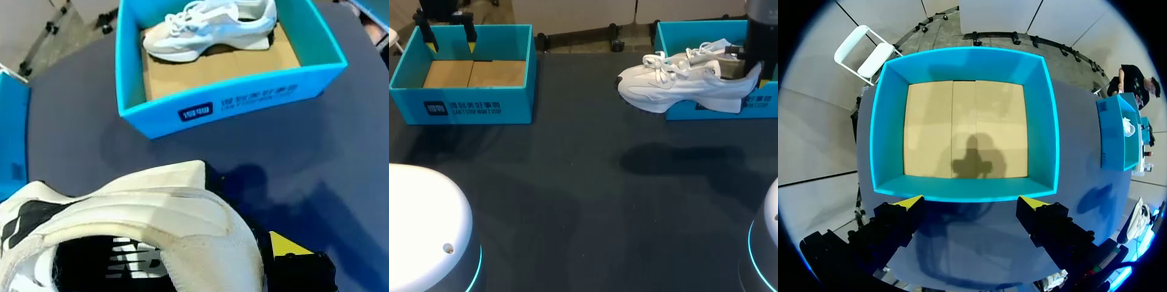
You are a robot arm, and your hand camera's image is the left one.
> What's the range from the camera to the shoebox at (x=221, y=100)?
about 32.1 centimetres
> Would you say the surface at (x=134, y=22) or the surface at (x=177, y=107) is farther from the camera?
the surface at (x=134, y=22)
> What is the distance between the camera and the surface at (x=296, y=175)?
about 37.4 centimetres
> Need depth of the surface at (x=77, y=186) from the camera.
about 42.2 centimetres
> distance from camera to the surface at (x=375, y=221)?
about 32.5 centimetres
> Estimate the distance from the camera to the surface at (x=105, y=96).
about 45.6 centimetres
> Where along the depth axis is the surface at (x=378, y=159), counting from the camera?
about 35.4 centimetres
